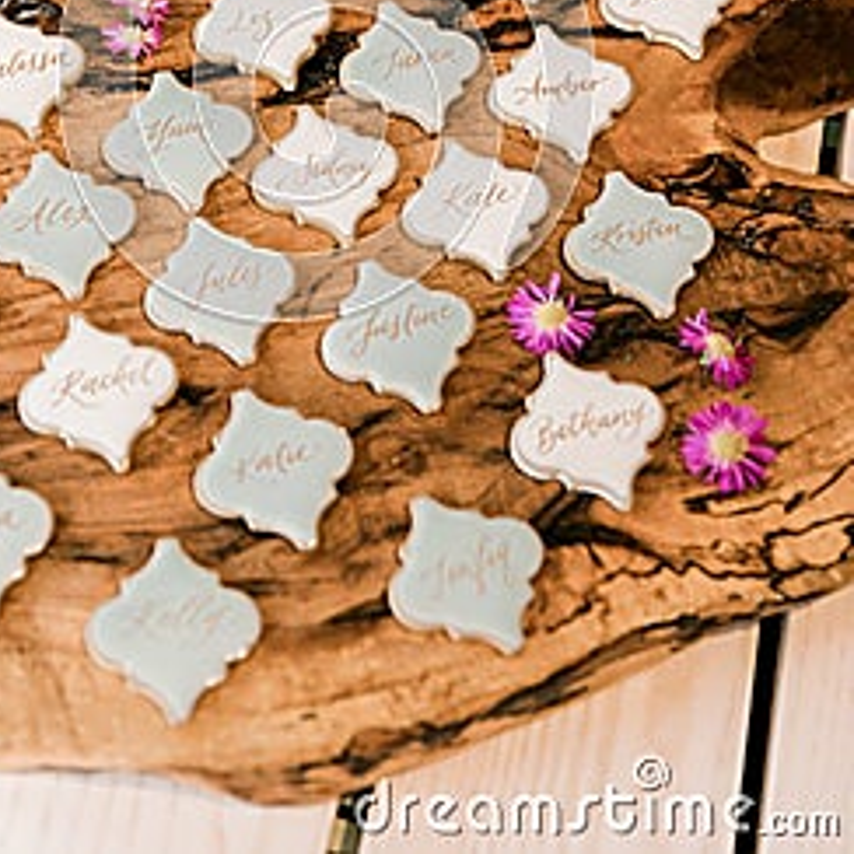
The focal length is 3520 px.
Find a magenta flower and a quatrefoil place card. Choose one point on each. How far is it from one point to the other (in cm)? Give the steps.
Magenta flower: pixel (726, 446), depth: about 116.0 cm
Quatrefoil place card: pixel (173, 631), depth: about 112.4 cm
Offset across the image: about 18.9 cm
Depth offset = 116.0 - 112.4 = 3.6 cm
Distance = sqrt(offset across the image^2 + depth offset^2) = sqrt(18.9^2 + 3.6^2) = 19.2 cm
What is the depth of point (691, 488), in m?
1.159
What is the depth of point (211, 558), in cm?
114.1
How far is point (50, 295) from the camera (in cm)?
120.2
